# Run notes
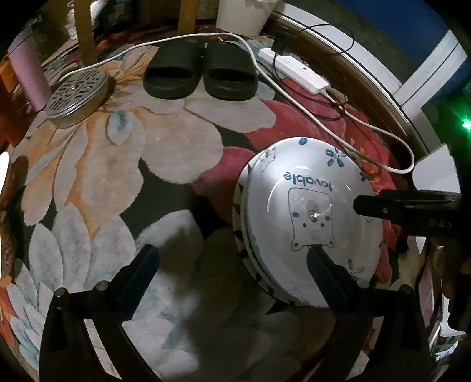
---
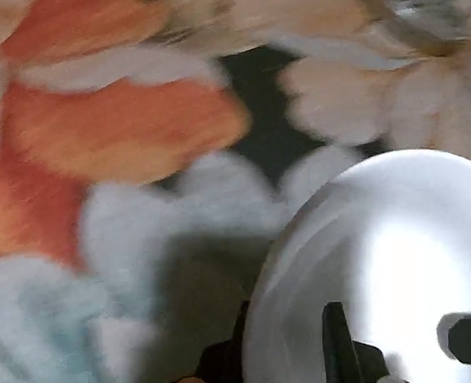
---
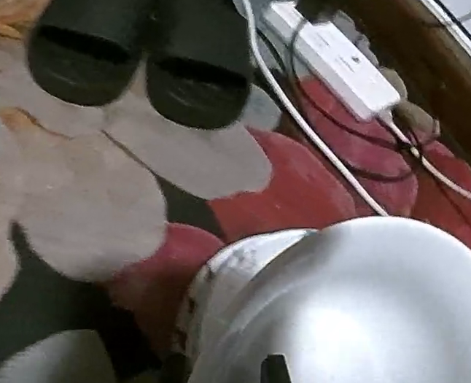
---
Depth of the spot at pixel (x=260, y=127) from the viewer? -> 16.4 inches.
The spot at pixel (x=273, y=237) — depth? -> 11.1 inches.
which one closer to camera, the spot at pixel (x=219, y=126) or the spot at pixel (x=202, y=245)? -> The spot at pixel (x=202, y=245).
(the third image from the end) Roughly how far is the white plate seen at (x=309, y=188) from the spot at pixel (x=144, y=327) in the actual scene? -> 9.6 inches.
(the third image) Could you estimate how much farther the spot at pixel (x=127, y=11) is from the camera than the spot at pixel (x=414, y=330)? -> 8.9 inches.
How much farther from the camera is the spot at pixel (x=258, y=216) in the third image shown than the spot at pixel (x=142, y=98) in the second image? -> 4.4 inches.
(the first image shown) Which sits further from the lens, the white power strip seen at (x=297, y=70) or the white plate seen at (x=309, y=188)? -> The white power strip.
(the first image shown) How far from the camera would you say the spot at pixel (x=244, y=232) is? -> 5.9 inches.
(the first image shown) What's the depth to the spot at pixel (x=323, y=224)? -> 7.5 inches.
